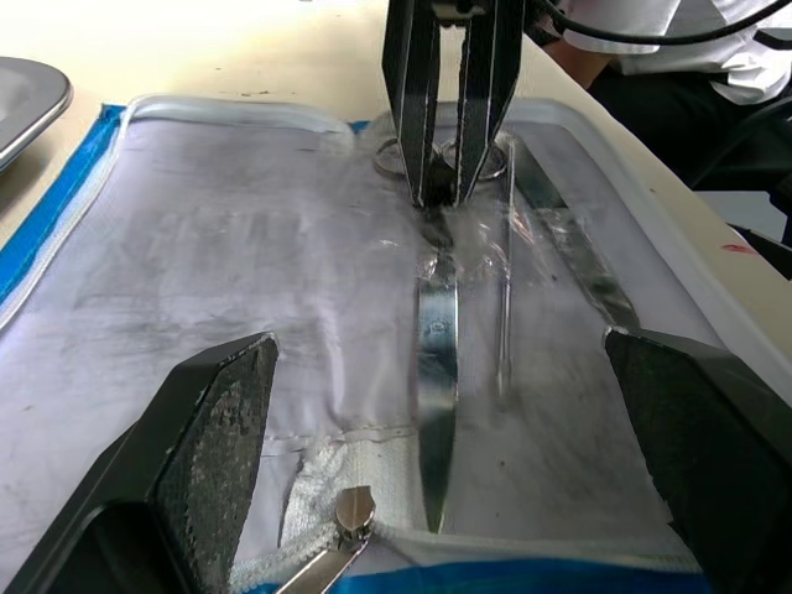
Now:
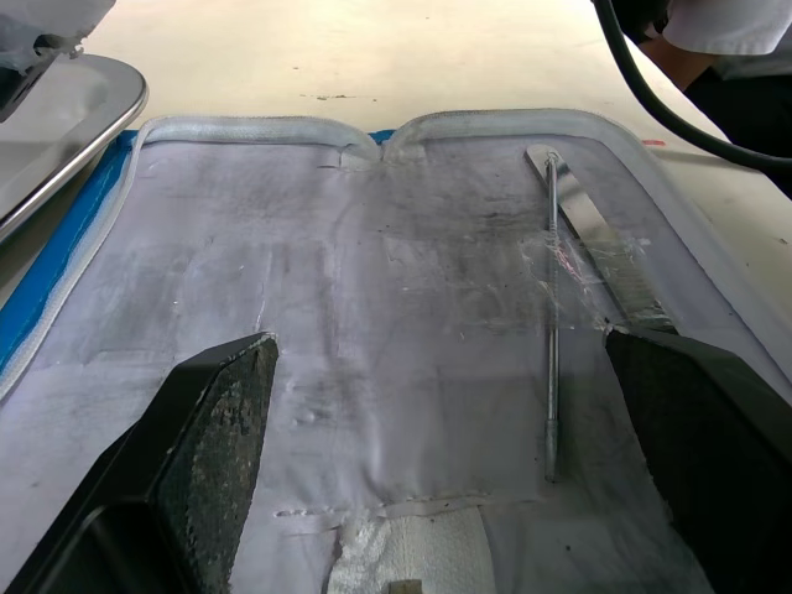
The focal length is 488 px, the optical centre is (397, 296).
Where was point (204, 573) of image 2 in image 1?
on the gripper
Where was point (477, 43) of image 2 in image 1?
hidden
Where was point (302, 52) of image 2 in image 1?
[222, 52]
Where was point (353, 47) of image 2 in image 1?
[273, 46]
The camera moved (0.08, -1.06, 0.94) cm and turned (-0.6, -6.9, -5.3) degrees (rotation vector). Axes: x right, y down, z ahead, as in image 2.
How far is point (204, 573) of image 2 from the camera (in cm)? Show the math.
Same point in image 1: it moves with the camera, so can't triangulate
Depth: about 6.3 cm
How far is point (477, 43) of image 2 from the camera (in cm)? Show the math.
Same point in image 1: hidden, so can't triangulate
Depth: about 26.3 cm
